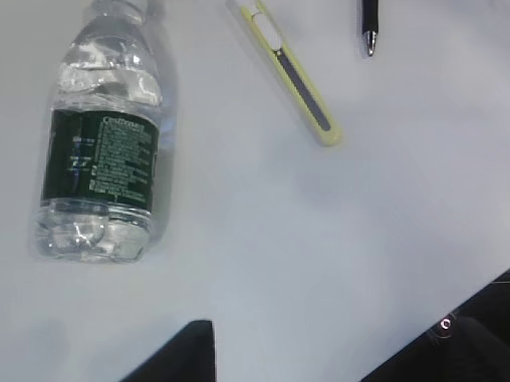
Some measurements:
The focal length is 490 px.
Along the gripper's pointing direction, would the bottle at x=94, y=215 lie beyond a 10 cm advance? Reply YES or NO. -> YES
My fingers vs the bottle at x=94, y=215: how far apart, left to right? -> 12.7 cm to the left
